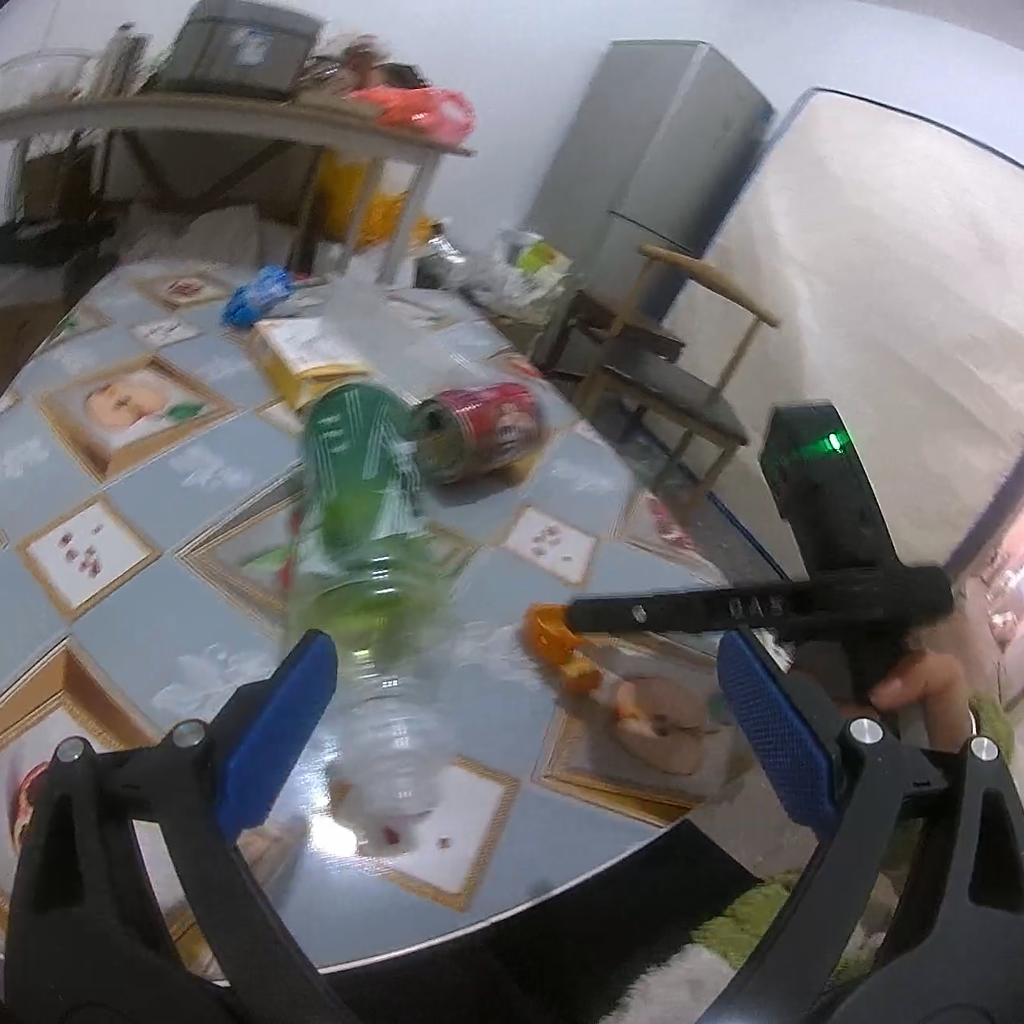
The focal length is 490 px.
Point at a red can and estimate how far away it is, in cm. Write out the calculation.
Position in the image: (487, 426)
Edge pixels: (473, 387), (485, 476)
Size in the image = √((485 - 473)² + (476 - 387)²) = 90 px
True size ≈ 6.2 cm
Distance from the camera = focal length · true size / size in the image = 490 · 6.2 / 90 = 33.8 cm
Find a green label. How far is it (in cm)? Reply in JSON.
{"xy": [358, 453], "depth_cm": 22.3}
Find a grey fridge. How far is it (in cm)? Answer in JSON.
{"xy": [653, 158], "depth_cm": 145.9}
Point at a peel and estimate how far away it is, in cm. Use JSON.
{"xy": [558, 643], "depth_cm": 24.6}
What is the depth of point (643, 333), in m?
1.428
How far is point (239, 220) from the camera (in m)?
0.962
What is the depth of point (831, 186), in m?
1.275
